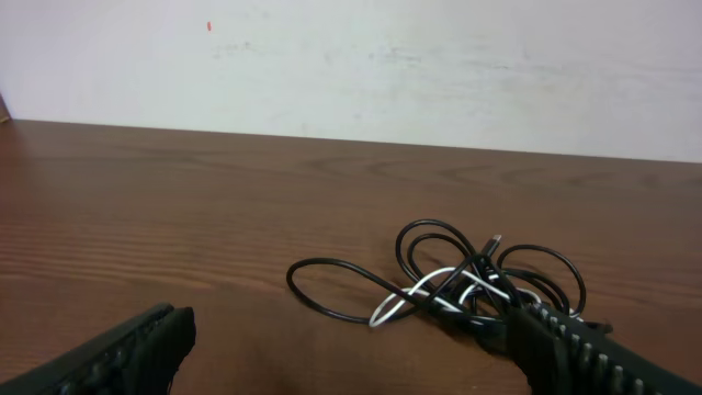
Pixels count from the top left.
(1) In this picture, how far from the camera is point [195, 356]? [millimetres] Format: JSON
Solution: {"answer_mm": 259}
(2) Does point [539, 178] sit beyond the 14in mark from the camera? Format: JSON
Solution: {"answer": true}
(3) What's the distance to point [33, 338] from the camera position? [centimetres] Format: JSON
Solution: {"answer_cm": 26.2}
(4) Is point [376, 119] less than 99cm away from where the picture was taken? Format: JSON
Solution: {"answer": true}
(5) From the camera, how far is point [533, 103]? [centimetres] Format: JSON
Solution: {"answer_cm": 58.7}
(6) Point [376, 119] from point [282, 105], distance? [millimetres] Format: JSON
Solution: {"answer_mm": 158}
